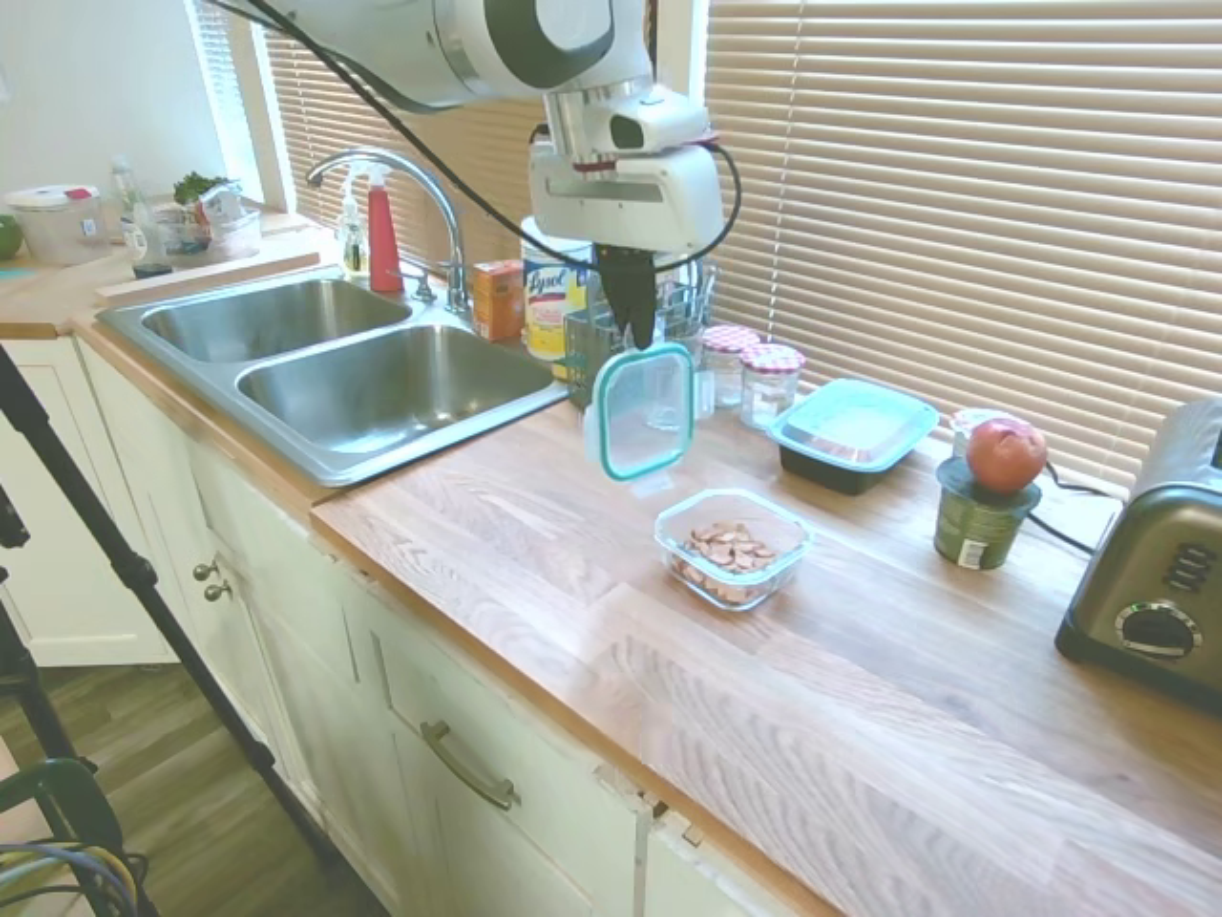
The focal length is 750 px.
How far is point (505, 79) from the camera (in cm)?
47.8
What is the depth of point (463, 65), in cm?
48.2
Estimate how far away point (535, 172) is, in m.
0.66
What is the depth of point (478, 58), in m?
0.47
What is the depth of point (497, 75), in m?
0.48
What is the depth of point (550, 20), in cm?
46.1
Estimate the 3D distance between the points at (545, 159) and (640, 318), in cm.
15.8
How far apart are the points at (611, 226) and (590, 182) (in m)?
0.04
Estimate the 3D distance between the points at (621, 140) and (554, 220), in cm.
14.1
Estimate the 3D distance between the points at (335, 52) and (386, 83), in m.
0.04
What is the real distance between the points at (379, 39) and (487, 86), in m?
0.09
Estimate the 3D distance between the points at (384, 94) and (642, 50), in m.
0.19
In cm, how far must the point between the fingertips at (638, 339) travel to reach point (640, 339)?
1.4
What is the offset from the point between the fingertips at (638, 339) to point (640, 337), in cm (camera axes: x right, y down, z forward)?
0.1, 0.1, -1.5
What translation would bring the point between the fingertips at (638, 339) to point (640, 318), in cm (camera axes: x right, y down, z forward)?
0.1, -1.4, -2.7
